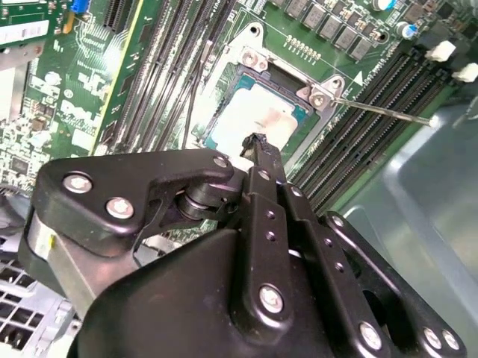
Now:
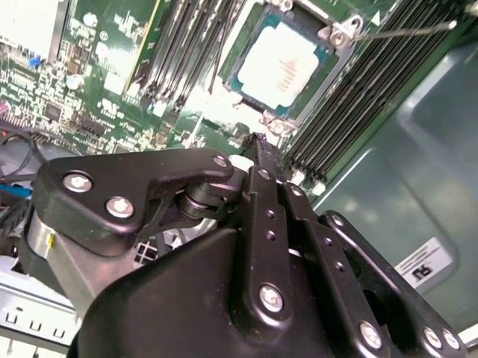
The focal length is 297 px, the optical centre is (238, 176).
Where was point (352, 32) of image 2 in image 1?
[334, 92]
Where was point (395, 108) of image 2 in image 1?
[381, 165]
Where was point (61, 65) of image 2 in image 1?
[25, 121]
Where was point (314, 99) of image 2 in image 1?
[295, 156]
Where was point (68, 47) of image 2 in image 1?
[31, 104]
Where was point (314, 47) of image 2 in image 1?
[293, 108]
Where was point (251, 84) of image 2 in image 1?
[226, 144]
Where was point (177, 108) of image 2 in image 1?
hidden
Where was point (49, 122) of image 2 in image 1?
[17, 176]
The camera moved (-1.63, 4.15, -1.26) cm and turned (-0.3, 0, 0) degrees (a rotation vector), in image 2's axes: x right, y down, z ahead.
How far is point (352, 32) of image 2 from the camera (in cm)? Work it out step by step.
In image 1: (334, 92)
Lens distortion: small
Corrected for the turn = (334, 92) rotated by (0.3, 0, 0) degrees = (334, 90)
Disparity in y = 90 - 32 = 58 px
Pixels from centre = 90 - 176 = -86 px
Depth = (focal length × move down - pixels from centre × move ahead) / disparity = (297 × 4.15 - (-86) × (-1.26)) / 58 = (1232.55 - 108.36) / 58 = 1124.19 / 58 = 19.4 cm
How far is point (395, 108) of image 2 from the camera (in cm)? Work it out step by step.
In image 1: (381, 165)
Lens distortion: small
Corrected for the turn = (381, 165) rotated by (0.3, 0, 0) degrees = (381, 163)
Disparity in y = 163 - 108 = 55 px
Pixels from centre = 163 - 176 = -13 px
Depth = (focal length × move down - pixels from centre × move ahead) / disparity = (297 × 4.15 - (-13) × (-1.26)) / 55 = (1232.55 - 16.38) / 55 = 1216.17 / 55 = 22.1 cm
